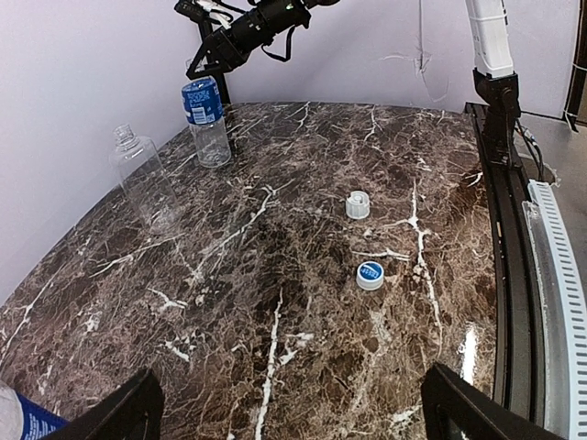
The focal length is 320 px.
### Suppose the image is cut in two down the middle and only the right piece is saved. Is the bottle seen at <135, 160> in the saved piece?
No.

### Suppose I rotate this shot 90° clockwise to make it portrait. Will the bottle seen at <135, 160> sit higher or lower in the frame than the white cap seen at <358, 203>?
Higher.

